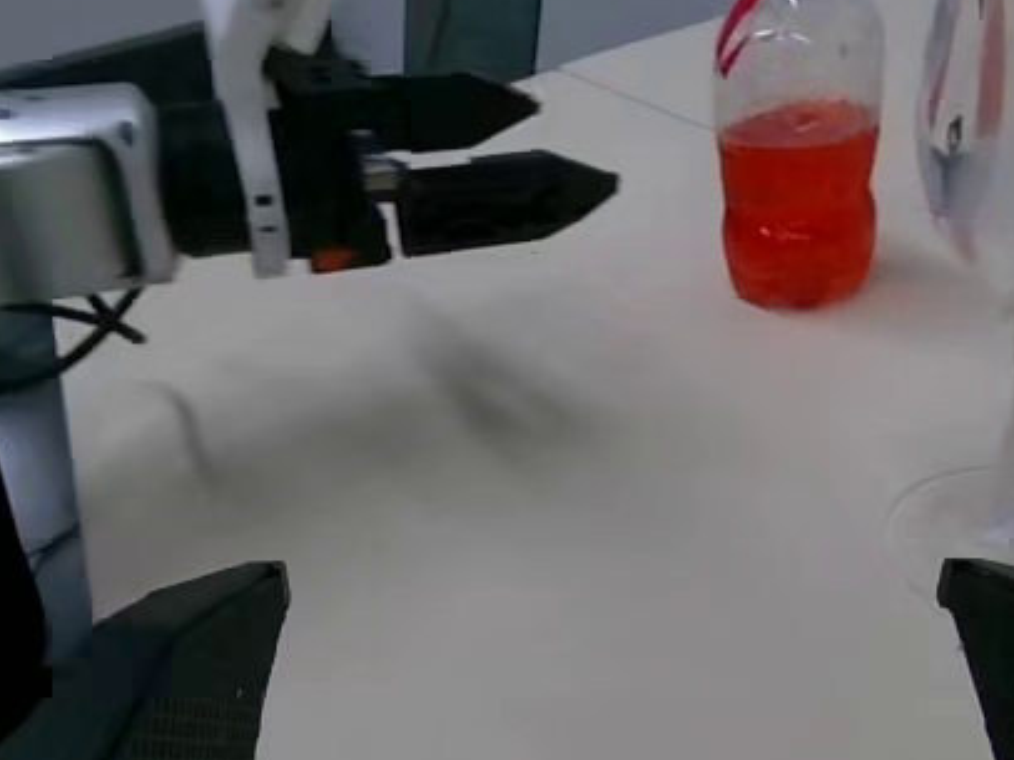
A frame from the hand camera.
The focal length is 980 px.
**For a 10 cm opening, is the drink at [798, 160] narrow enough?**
Yes

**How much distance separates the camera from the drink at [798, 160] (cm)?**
Close to 35.6 cm.

